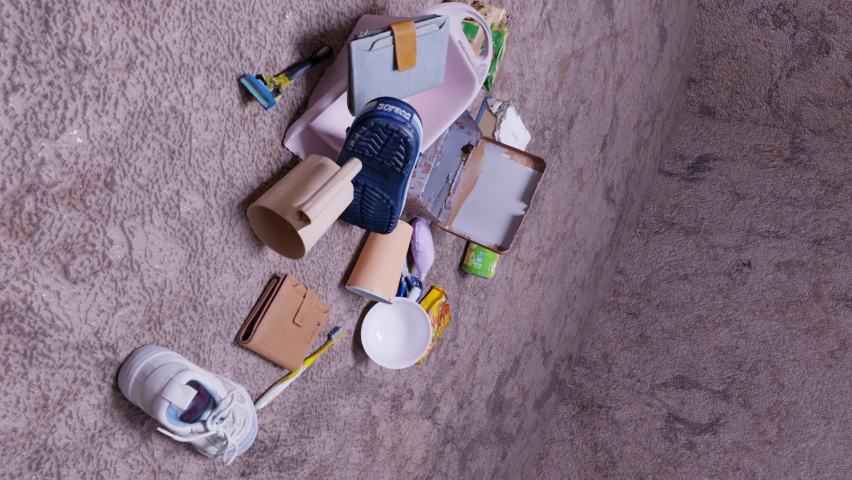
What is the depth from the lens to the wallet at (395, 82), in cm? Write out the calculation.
Opposite edges: (347, 75), (447, 48)
Physical size across the view ≈ 12.1 cm
Size in the image = √((447 - 347)² + (75 - 48)²) = 104 px
Focal length ≈ 610 px
Distance from the camera = focal length × physical size / size in the image = 610 × 12.1 / 104 = 71.0 cm
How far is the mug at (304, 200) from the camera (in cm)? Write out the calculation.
Opposite edges: (356, 158), (267, 246)
Physical size across the view ≈ 14.6 cm
Size in the image = √((356 - 267)² + (246 - 158)²) = 125 px
Distance from the camera = focal length × physical size / size in the image = 610 × 14.6 / 125 = 71.2 cm
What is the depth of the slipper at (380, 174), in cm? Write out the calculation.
Opposite edges: (398, 99), (357, 226)
Physical size across the view ≈ 16.9 cm
Size in the image = √((398 - 357)² + (226 - 99)²) = 133 px
Distance from the camera = focal length × physical size / size in the image = 610 × 16.9 / 133 = 77.5 cm
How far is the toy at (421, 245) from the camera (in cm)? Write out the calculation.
Opposite edges: (422, 217), (422, 281)
Physical size across the view ≈ 11.2 cm
Size in the image = 281 - 217 = 64 px
Distance from the camera = focal length × physical size / size in the image = 610 × 11.2 / 64 = 106.8 cm
